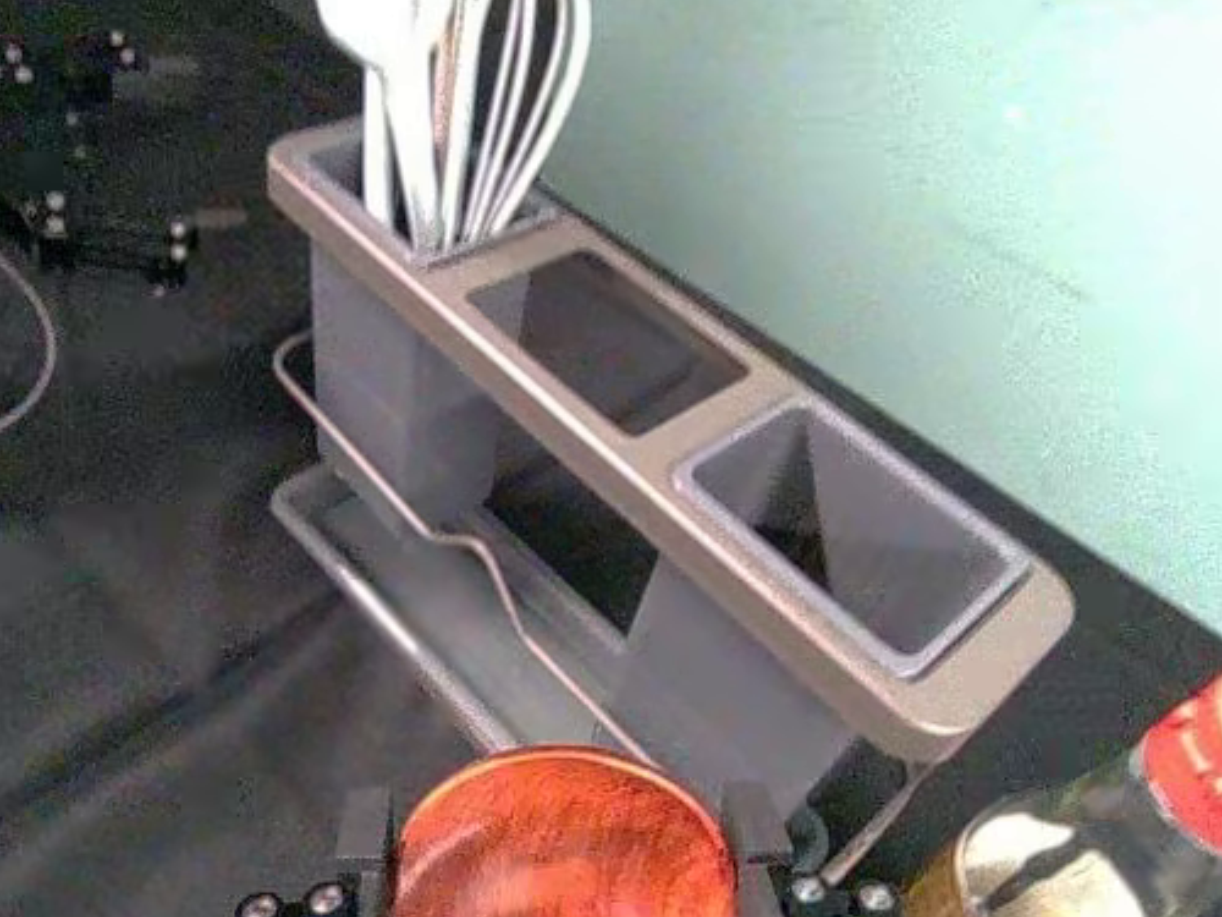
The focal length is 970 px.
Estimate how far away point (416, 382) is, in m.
0.286
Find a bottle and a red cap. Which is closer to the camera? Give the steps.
Bottle: at (1061, 903), depth: about 21.1 cm
Red cap: at (1213, 747), depth: about 17.2 cm
Compare the depths: 17.2 < 21.1
Closer: red cap
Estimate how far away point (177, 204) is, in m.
0.531
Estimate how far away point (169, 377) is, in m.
0.435
